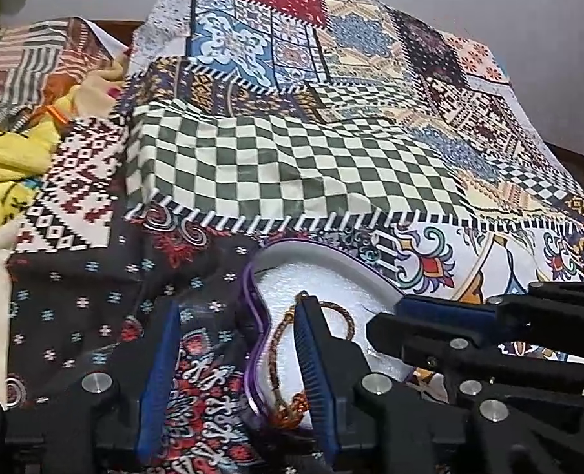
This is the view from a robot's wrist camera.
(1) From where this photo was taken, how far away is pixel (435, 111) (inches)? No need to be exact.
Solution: 23 in
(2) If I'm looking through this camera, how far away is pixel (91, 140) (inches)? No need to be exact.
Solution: 11 in
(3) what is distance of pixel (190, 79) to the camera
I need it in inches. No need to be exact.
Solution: 18 in
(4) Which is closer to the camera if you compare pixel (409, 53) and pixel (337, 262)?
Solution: Pixel (337, 262)
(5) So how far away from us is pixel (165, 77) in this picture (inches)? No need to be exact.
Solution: 16 in
